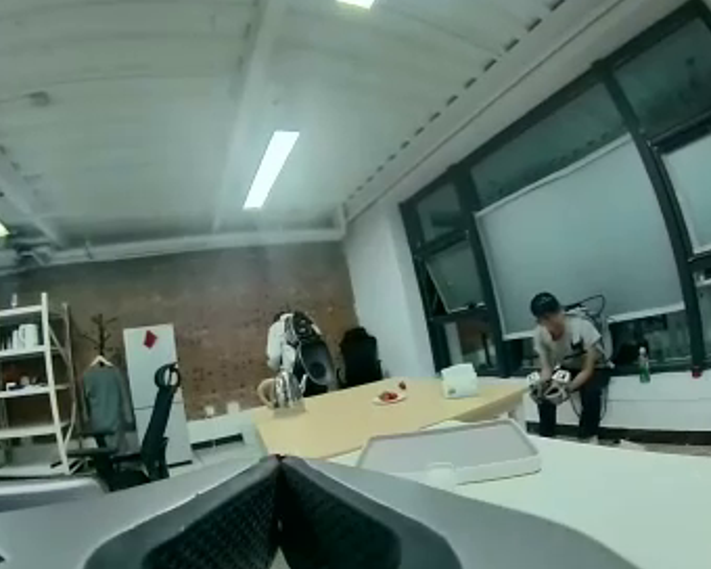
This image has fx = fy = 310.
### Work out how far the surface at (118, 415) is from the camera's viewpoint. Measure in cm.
The distance from the camera to the surface at (118, 415) is 235.1 centimeters.

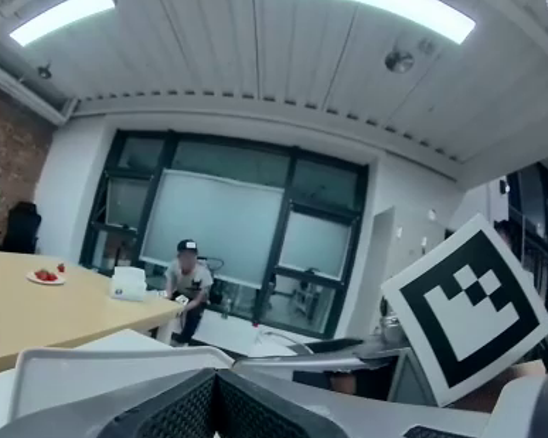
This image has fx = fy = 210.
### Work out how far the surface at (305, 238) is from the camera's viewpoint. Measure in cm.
The distance from the camera to the surface at (305, 238) is 255.9 centimeters.

